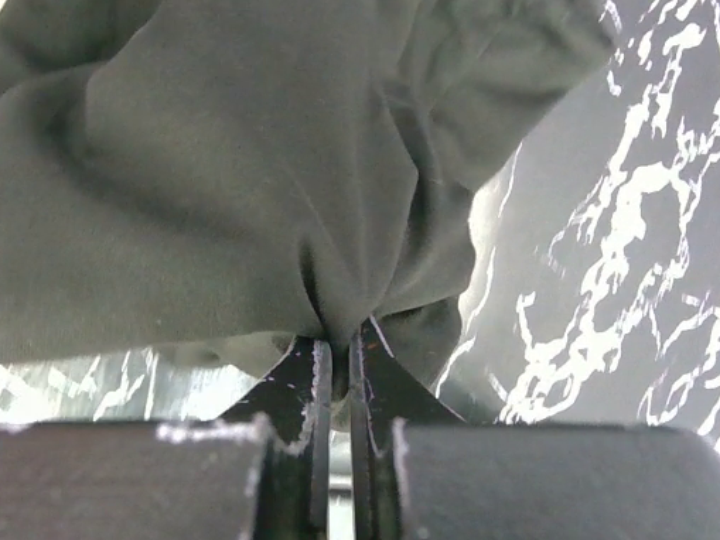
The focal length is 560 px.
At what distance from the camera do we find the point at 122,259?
0.14 metres

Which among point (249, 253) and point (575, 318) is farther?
point (575, 318)

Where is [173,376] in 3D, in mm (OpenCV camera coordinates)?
(-107, 61, 317)

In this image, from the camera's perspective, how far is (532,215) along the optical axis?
322mm

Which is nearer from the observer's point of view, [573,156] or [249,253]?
[249,253]

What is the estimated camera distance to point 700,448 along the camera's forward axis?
0.112 feet

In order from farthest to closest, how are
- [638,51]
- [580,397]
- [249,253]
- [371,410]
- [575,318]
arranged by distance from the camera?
[580,397] → [575,318] → [638,51] → [249,253] → [371,410]

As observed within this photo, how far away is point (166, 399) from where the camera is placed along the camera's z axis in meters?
0.32

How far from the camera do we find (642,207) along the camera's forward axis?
0.34 metres

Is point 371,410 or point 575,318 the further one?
point 575,318

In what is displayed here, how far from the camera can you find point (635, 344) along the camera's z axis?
0.38m

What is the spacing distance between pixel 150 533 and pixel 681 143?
36.4 cm

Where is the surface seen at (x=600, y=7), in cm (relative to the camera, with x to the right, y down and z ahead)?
(12.4, -13.5, 28.1)

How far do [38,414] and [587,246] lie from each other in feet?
1.10

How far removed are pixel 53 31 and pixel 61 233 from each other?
0.421 ft

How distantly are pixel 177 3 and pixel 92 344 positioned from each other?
0.10m

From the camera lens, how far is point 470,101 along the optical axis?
11.05 inches

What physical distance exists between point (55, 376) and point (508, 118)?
0.28 m

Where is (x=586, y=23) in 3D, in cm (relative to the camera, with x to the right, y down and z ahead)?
(11.4, -12.5, 27.6)

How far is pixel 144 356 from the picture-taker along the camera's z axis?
0.31m

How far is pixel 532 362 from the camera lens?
14.38 inches

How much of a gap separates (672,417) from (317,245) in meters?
0.39

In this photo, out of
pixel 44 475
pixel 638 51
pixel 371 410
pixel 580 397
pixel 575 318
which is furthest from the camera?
pixel 580 397
